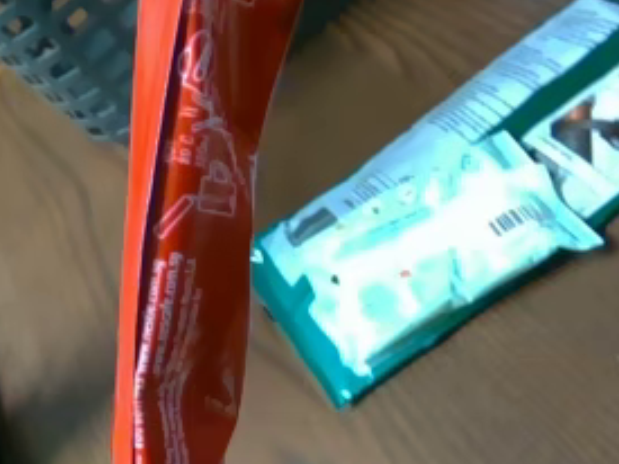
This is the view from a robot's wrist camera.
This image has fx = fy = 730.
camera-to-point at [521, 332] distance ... 37.4 centimeters.
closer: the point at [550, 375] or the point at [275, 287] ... The point at [550, 375].
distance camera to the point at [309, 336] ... 40.8 centimeters.
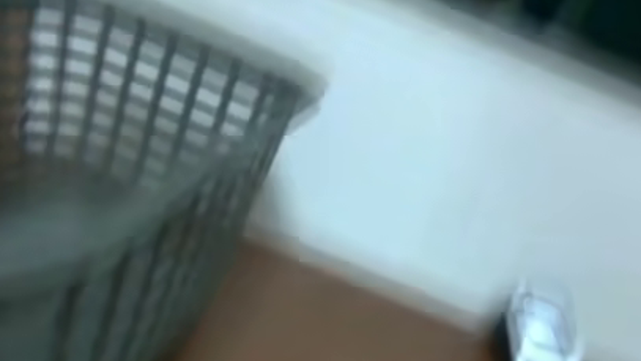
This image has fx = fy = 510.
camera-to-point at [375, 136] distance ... 61.9 centimeters.
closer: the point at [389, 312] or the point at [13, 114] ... The point at [13, 114].
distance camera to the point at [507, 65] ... 55.3 centimeters.
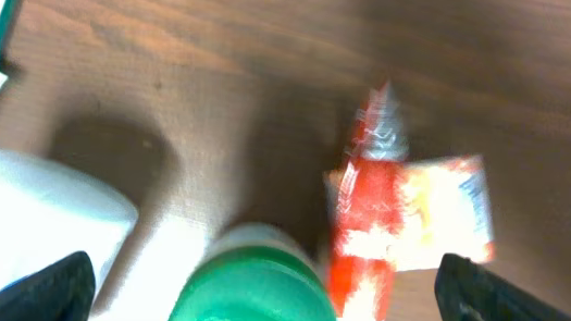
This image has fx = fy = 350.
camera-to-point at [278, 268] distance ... 12.6 centimeters.
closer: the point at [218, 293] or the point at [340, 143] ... The point at [218, 293].
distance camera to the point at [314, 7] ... 21.7 centimeters.
